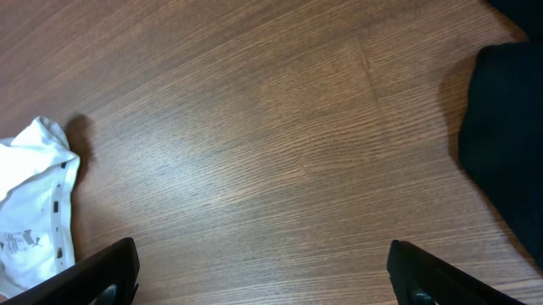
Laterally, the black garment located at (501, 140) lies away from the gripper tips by 16.5 cm right.
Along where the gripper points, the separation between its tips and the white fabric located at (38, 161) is 22.3 cm.
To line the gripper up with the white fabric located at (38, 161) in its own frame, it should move 28.2 cm left and 7.7 cm down.
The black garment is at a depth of 19.4 cm.
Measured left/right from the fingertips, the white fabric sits 28.2 cm left.
